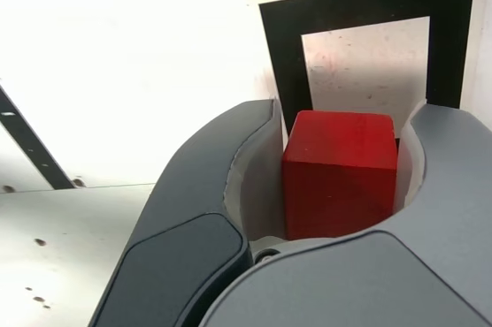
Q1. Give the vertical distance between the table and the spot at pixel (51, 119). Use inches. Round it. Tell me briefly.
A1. Relative to the table, the height of the spot at pixel (51, 119) is 0 inches.

